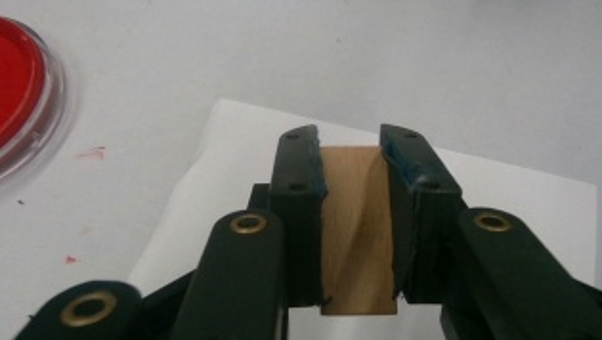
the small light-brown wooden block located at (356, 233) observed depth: 9 cm
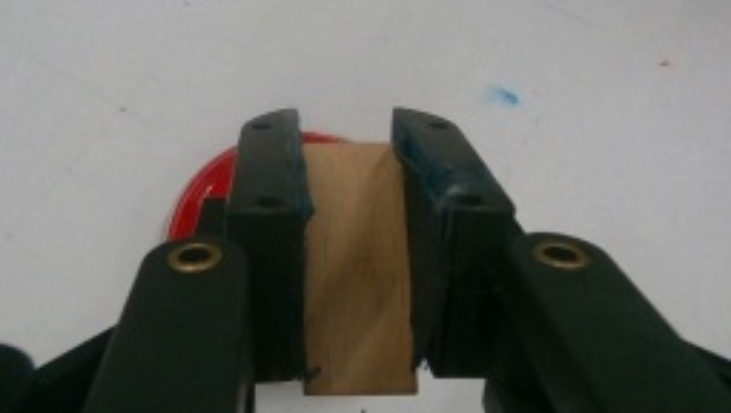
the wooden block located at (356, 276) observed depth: 10 cm
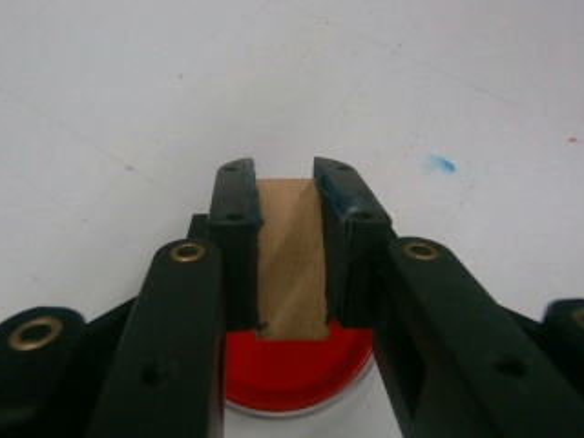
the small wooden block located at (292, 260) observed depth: 10 cm
